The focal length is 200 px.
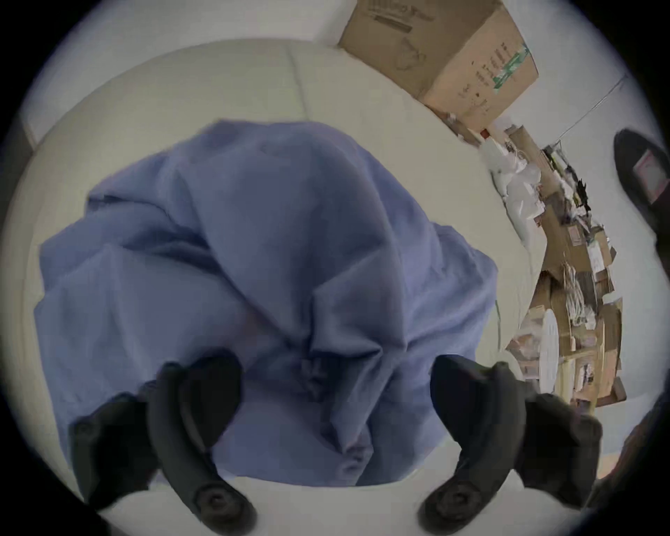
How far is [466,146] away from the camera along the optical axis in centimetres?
41.5

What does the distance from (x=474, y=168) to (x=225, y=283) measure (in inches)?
21.63

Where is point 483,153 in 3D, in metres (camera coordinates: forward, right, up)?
(0.453, 0.480, 0.376)

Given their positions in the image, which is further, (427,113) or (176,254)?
(427,113)

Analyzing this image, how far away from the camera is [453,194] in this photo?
26.7 centimetres

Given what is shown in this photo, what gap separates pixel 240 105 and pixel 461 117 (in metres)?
0.787

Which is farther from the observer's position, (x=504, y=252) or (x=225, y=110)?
(x=504, y=252)

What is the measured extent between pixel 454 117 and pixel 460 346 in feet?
2.590

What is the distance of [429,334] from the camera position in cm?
16.2

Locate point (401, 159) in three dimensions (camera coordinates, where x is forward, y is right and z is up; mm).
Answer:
(244, 94, 155)

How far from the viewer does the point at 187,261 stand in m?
0.107

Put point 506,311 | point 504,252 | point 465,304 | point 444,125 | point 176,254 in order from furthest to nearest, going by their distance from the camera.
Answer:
point 444,125 → point 504,252 → point 506,311 → point 465,304 → point 176,254

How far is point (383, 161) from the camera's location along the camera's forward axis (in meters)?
0.226

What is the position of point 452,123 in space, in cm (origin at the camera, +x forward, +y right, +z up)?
(46.2, 38.7, 48.2)

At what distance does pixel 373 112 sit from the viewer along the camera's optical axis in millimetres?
274

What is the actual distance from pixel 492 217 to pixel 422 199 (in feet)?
0.733

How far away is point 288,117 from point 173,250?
0.210 m

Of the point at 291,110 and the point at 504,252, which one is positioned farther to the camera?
the point at 504,252

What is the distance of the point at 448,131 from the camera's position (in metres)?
0.403

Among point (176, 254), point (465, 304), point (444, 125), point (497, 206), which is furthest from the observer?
point (444, 125)

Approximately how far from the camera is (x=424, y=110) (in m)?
0.396

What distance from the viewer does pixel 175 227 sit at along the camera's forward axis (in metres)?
0.102

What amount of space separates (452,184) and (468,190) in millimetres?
55
